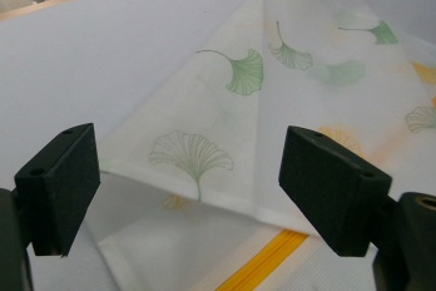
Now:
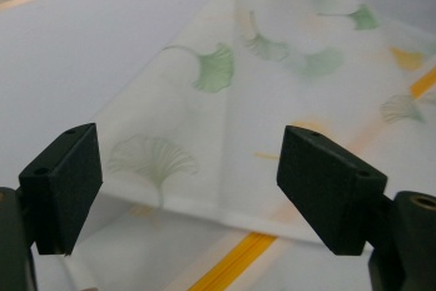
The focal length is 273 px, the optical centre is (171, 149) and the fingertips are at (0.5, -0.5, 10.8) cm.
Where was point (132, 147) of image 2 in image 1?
[171, 141]
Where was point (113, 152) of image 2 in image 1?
[155, 145]
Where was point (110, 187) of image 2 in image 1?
[152, 178]
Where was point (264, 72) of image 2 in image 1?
[291, 79]
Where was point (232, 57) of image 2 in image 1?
[262, 63]
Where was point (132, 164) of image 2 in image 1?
[172, 158]
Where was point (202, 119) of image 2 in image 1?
[236, 120]
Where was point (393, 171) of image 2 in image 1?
[420, 179]
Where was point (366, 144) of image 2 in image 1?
[392, 152]
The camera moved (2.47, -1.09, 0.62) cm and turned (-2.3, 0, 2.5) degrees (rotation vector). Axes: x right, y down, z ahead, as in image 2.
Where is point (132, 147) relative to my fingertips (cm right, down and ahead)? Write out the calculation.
Match in image 1: (171, 141)
Lens distortion: small
Without the rotation = (171, 141) rotated by (2.3, 0, -2.5) degrees = (170, 130)
Parallax in x = 170 - 132 = 38 px
Pixels from centre = 170 - 171 = -1 px
Depth = (focal length · move right - pixels from centre · move ahead) / parallax = (273 · 2.47 - (-1) · 0.62) / 38 = (674.31 - (-0.62)) / 38 = 674.93 / 38 = 17.8 cm
Right of the camera = (x - centre x) · depth / focal length = (132 - 171) · 17.8 / 273 = -2.5 cm
Down from the camera = (y - centre y) · depth / focal length = (147 - 149) · 17.8 / 273 = -0.1 cm
Offset = (right, down, depth) - fingertips = (-2.5, -0.1, 17.8) - (0.5, -0.5, 10.8) = (-3.0, 0.4, 7.0) cm
Between the fingers? no
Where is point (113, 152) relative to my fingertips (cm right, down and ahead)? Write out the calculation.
Match in image 1: (155, 145)
Lens distortion: small
Without the rotation = (155, 145) rotated by (2.3, 0, -2.5) degrees = (155, 135)
Parallax in x = 155 - 113 = 42 px
Pixels from centre = 155 - 171 = -16 px
Depth = (focal length · move right - pixels from centre · move ahead) / parallax = (273 · 2.47 - (-16) · 0.62) / 42 = (674.31 - (-9.92)) / 42 = 684.23 / 42 = 16.3 cm
Right of the camera = (x - centre x) · depth / focal length = (113 - 171) · 16.3 / 273 = -3.5 cm
Down from the camera = (y - centre y) · depth / focal length = (152 - 149) · 16.3 / 273 = 0.2 cm
Offset = (right, down, depth) - fingertips = (-3.5, 0.2, 16.3) - (0.5, -0.5, 10.8) = (-4.0, 0.7, 5.5) cm
Between the fingers? no
